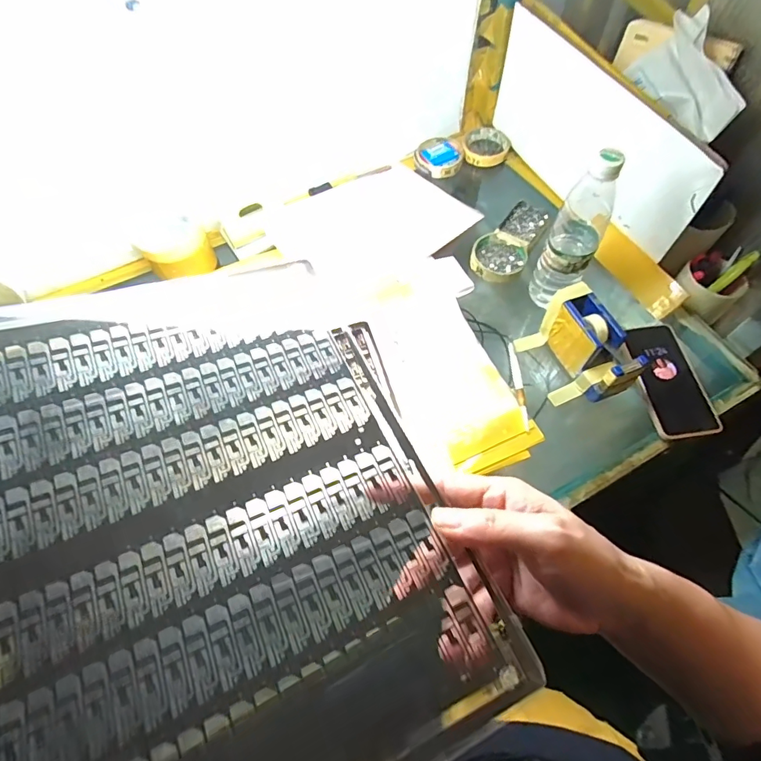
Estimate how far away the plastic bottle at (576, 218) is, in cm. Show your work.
Endpoints: (619, 150), (540, 307)
Actual span ≈ 22.2 cm
Span in the image = √((619 - 540)² + (307 - 150)²) = 176 px
Focal length ≈ 460 px
Distance = focal length · actual span / span in the image = 460 · 22.2 / 176 = 58.0 cm
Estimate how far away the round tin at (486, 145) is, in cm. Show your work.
Endpoints: (462, 147), (511, 147)
Actual span ≈ 9.0 cm
Span in the image = 511 - 462 = 49 px
Distance = focal length · actual span / span in the image = 460 · 9.0 / 49 = 84.5 cm
